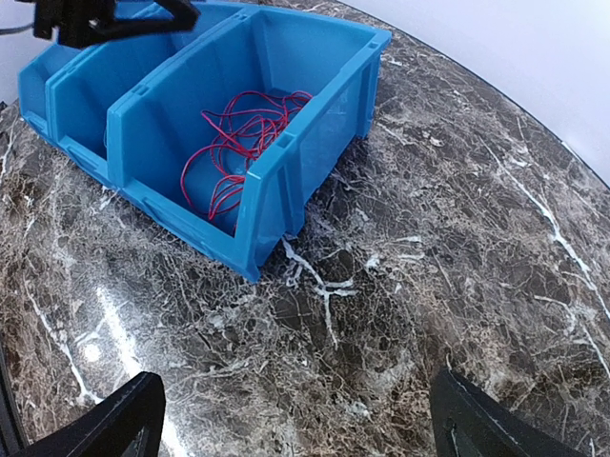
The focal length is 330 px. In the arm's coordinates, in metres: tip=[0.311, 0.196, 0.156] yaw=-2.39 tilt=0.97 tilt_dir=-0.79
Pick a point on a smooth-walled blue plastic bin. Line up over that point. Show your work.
Smooth-walled blue plastic bin: at (83, 89)
Spot straight below the gripper: (305, 397)
Offset right in the picture ≈ -0.252 m
Offset up in the picture ≈ 0.289 m
Picture right, in the arm's axes = (cos(yaw), sin(yaw)) = (cos(-2.39), sin(-2.39)) = (-0.731, -0.683)
Picture up, in the arm's axes = (-sin(yaw), cos(yaw)) = (0.683, -0.731)
Move = offset right × picture right + offset up × picture up = -0.252 × (-0.731, -0.683) + 0.289 × (0.683, -0.731) = (0.382, -0.039) m
Target = tip + move = (0.311, 0.196) + (0.382, -0.039) = (0.693, 0.157) m
Length of the move = √(0.382² + (-0.039)²) = 0.384 m
Lined up already (within 0.02 m)? 0.384 ≥ 0.02, so no
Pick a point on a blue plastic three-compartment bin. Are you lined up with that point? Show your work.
Blue plastic three-compartment bin: at (124, 105)
Spot straight below the gripper: (305, 397)
Offset right in the picture ≈ -0.141 m
Offset up in the picture ≈ 0.198 m
Picture right, in the arm's axes = (cos(yaw), sin(yaw)) = (cos(-2.39), sin(-2.39)) = (-0.731, -0.683)
Picture up, in the arm's axes = (-sin(yaw), cos(yaw)) = (0.683, -0.731)
Move = offset right × picture right + offset up × picture up = -0.141 × (-0.731, -0.683) + 0.198 × (0.683, -0.731) = (0.238, -0.048) m
Target = tip + move = (0.311, 0.196) + (0.238, -0.048) = (0.549, 0.148) m
Length of the move = √(0.238² + (-0.048)²) = 0.243 m
Lined up (within 0.02 m)? 0.243 ≥ 0.02, so no
